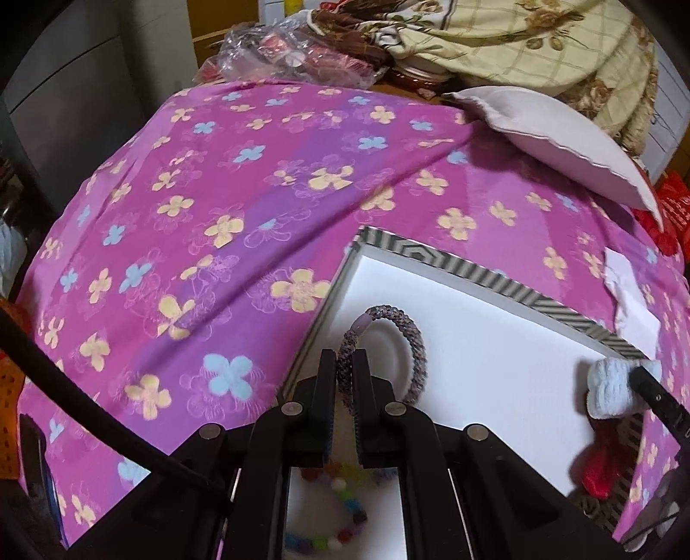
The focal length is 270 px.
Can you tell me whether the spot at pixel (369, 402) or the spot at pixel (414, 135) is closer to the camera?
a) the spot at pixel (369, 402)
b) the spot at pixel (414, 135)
a

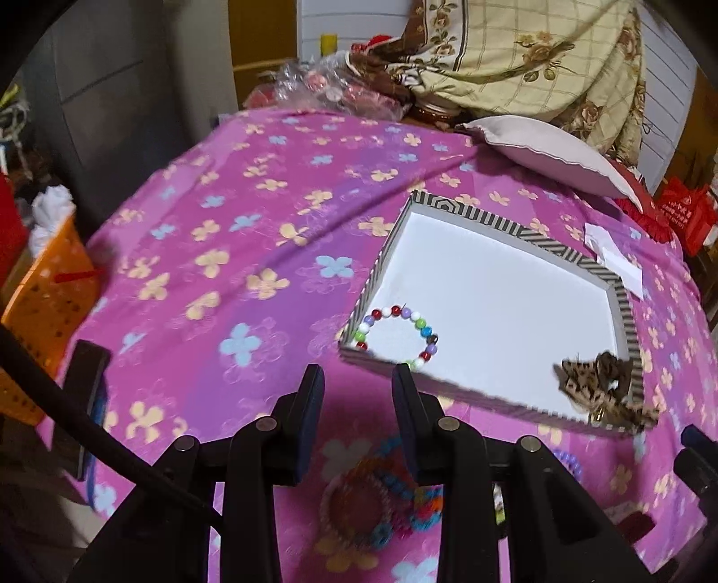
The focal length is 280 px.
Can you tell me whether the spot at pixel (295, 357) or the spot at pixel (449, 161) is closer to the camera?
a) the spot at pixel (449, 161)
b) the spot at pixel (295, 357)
b

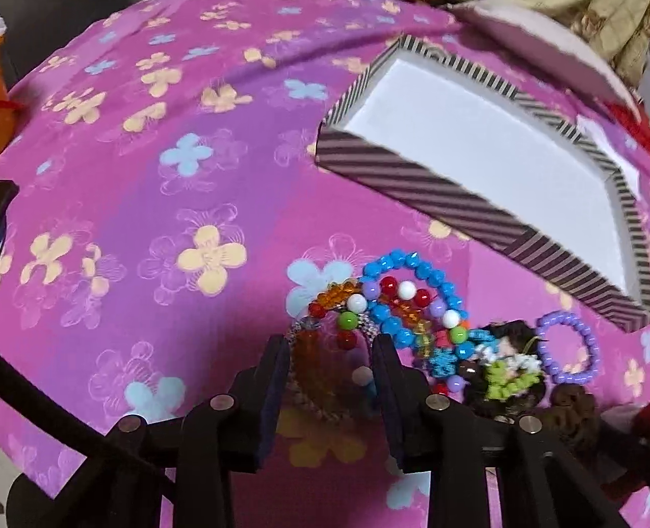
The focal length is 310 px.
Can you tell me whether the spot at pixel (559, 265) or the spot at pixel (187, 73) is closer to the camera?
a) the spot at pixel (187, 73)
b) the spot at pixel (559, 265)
b

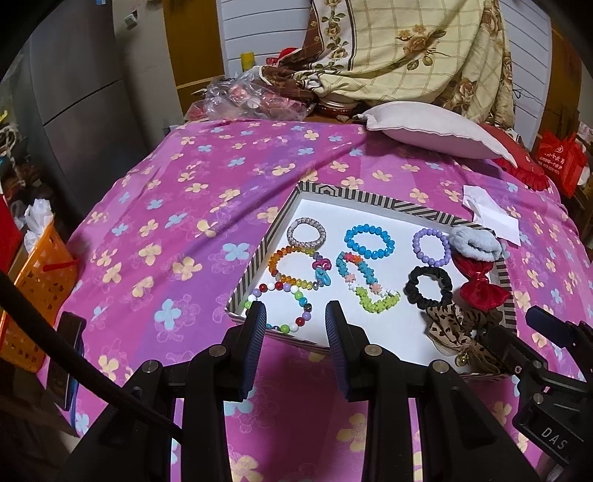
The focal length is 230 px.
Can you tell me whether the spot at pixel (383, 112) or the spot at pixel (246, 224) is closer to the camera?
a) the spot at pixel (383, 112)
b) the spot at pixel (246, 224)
b

